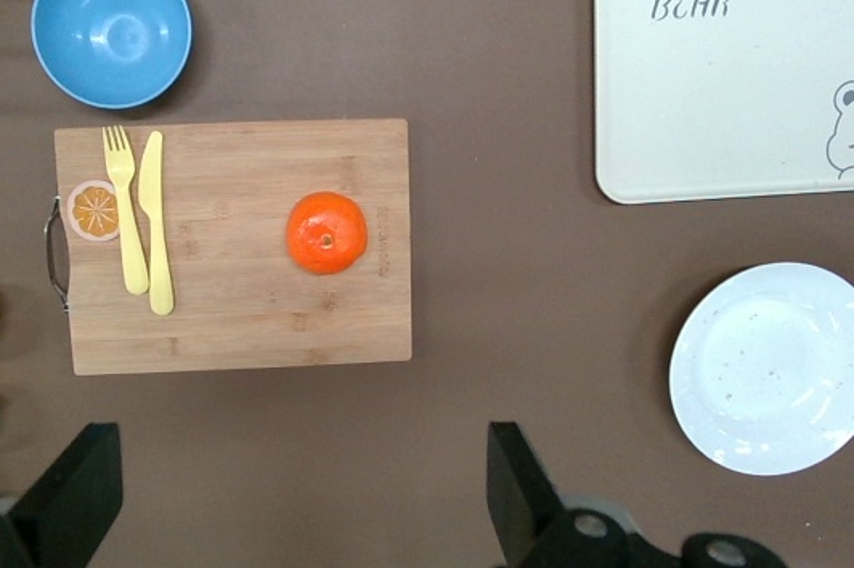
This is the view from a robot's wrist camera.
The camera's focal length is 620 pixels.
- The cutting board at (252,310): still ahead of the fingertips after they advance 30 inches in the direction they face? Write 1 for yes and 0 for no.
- 0
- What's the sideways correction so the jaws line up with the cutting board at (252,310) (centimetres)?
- Left by 8 centimetres.
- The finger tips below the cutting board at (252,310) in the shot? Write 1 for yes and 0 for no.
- 1.
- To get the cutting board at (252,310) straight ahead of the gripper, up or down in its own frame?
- Down.
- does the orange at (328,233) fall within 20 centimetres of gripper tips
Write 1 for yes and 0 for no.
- 0
